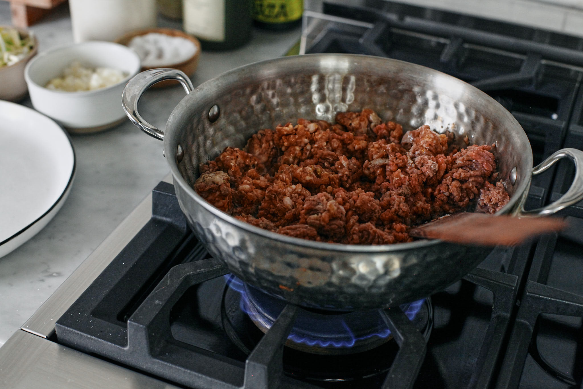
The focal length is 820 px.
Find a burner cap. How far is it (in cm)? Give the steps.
Pixel: (324, 323)
Opposite edges: (239, 306), (428, 336)
Size in the image = sqrt((428 - 239)**2 + (336 - 306)**2) = 191 px
True size ~ 14.1 cm
Depth = focal length * true size / size in the image = 820 * 14.1 / 191 = 60.5 cm
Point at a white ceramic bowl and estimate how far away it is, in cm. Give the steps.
Pixel: (84, 101)
Opposite edges: (29, 93), (136, 73)
Size in the image = sqrt((136 - 29)**2 + (93 - 73)**2) = 109 px
True size ~ 10.5 cm
Depth = focal length * true size / size in the image = 820 * 10.5 / 109 = 79.0 cm
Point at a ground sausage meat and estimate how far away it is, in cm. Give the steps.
Pixel: (350, 179)
Opposite edges: (194, 183), (500, 181)
Size in the image = sqrt((500 - 194)**2 + (183 - 181)**2) = 306 px
True size ~ 23.9 cm
Depth = focal length * true size / size in the image = 820 * 23.9 / 306 = 64.0 cm
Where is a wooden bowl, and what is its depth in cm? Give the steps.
Pixel: (180, 66)
Opposite edges: (127, 33), (197, 66)
Size in the image = sqrt((197 - 127)**2 + (66 - 33)**2) = 77 px
True size ~ 8.3 cm
Depth = focal length * true size / size in the image = 820 * 8.3 / 77 = 88.4 cm
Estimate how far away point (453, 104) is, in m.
0.675
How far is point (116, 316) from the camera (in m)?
0.598
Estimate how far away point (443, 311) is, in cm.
62.9
